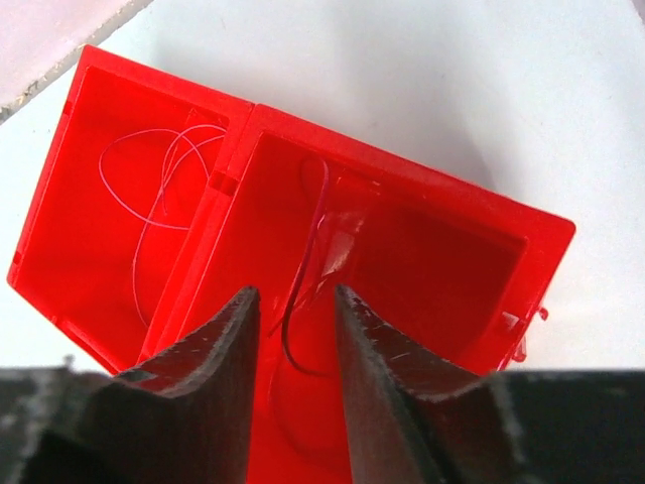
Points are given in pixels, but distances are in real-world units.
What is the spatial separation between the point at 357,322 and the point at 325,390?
0.452 ft

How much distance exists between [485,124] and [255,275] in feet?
0.436

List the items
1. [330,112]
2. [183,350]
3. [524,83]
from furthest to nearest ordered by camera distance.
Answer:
[330,112]
[524,83]
[183,350]

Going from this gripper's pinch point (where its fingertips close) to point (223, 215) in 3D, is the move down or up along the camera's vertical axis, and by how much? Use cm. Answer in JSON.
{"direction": "up", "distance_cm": 2.9}

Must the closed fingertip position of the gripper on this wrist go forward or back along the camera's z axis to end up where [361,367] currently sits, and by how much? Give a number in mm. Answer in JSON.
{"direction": "back", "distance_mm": 62}

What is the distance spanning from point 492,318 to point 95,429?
0.120 meters

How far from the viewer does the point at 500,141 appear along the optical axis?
0.693 ft

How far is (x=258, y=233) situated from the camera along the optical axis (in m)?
0.192

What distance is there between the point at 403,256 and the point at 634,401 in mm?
185

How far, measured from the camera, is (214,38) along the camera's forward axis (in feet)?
0.958

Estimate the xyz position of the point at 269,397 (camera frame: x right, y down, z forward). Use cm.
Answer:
(-3.0, 8.7, 24.1)

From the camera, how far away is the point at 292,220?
208mm

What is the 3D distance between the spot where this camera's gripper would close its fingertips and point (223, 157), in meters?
0.067

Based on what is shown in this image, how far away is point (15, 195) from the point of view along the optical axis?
37.8cm

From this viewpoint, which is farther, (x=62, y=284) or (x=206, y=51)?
(x=206, y=51)

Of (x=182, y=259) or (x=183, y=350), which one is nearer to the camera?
(x=183, y=350)

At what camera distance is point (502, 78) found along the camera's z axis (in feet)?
0.700

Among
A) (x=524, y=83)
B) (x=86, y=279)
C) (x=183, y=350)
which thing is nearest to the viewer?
(x=183, y=350)

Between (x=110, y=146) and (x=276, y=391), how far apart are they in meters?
0.169

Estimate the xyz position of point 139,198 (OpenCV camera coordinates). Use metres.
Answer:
(-0.120, -0.029, 0.276)

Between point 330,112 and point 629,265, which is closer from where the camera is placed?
point 629,265

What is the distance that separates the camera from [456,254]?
0.678ft

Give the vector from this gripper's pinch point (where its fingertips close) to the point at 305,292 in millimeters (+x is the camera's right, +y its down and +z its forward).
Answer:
(0, 10, 89)

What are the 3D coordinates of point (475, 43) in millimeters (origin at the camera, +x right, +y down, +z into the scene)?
(76, -99, 220)

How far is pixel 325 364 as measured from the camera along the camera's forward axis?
9.13 inches

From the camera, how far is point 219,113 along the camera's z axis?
0.180 metres

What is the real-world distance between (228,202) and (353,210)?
0.079 m
